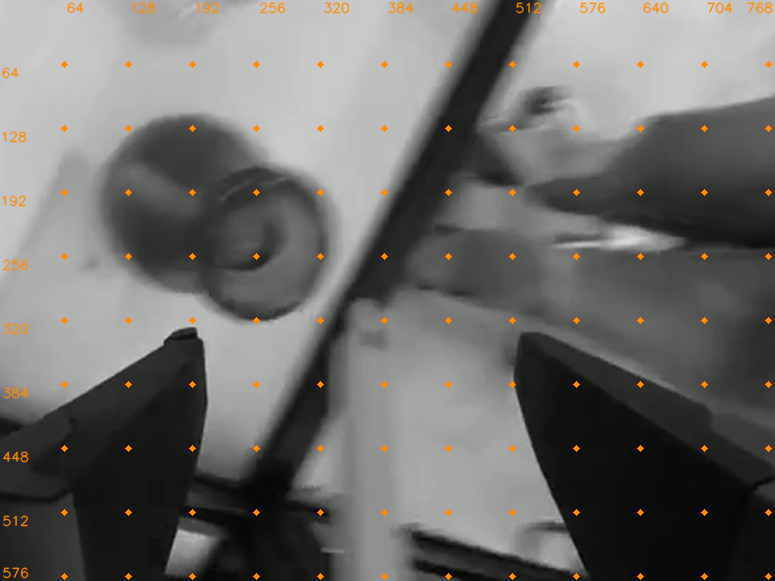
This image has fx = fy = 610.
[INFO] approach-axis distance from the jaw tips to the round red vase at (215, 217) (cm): 7
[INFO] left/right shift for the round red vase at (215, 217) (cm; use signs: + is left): 4
